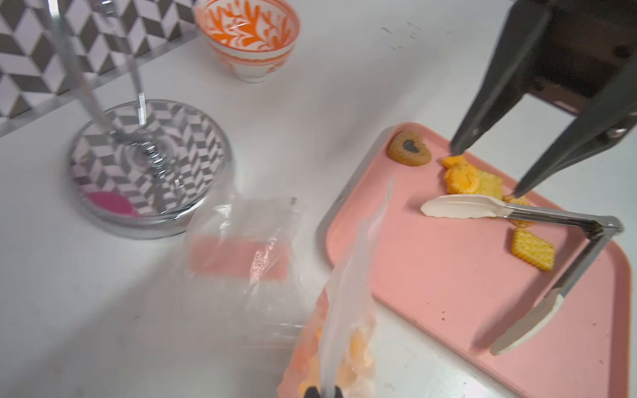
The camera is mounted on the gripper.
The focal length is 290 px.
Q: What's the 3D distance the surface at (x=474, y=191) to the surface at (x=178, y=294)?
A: 0.324 metres
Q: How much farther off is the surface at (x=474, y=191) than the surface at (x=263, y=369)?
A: 0.114 metres
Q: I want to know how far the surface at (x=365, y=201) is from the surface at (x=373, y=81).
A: 0.188 metres
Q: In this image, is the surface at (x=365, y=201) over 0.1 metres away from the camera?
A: yep
